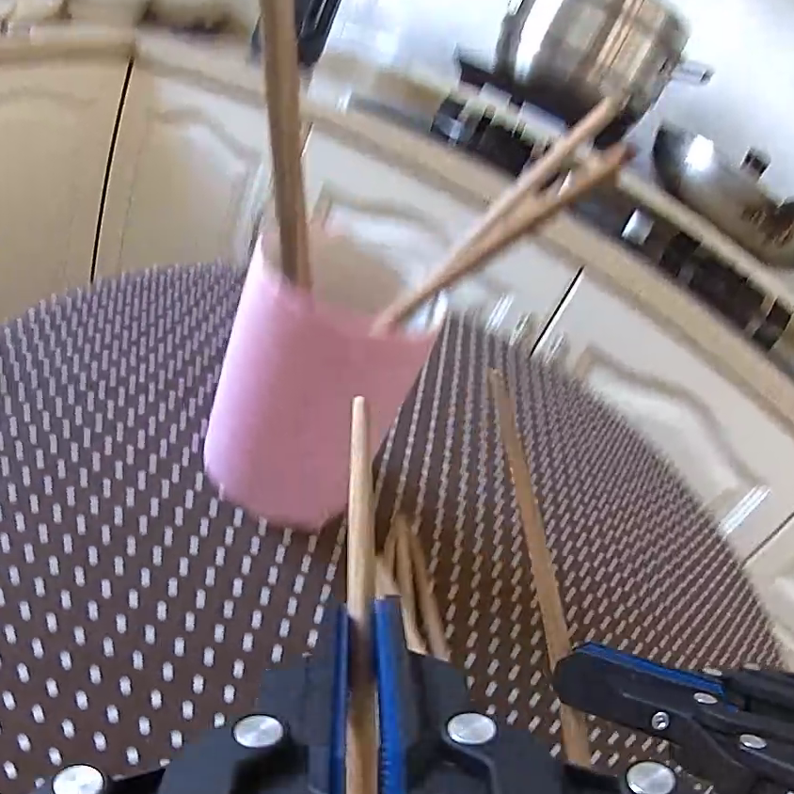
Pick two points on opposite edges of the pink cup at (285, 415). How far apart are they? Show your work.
Actual span: about 12.8 cm
Endpoints: (240, 505), (367, 253)
Span in the image = sqrt((367 - 240)^2 + (505 - 253)^2) = 282 px
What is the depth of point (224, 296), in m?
0.39
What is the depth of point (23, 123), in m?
0.68
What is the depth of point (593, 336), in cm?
64.5
